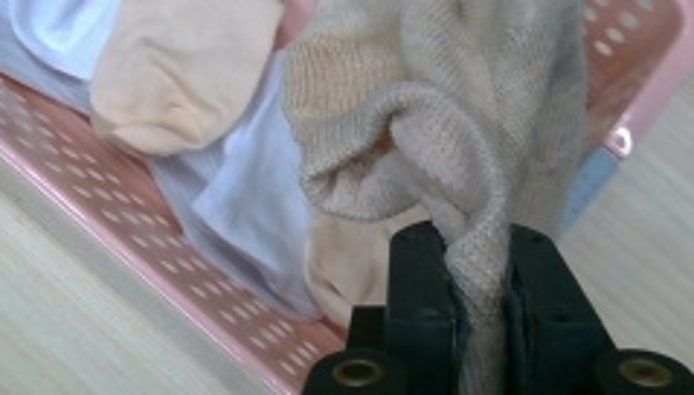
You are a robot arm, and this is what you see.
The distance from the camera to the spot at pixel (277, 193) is 30 cm.
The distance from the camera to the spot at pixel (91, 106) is 31 cm.
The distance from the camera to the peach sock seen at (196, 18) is 31 cm.
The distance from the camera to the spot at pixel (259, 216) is 29 cm.
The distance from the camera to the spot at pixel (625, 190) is 31 cm.
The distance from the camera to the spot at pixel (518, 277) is 9 cm.
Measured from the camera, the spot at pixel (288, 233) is 30 cm away.
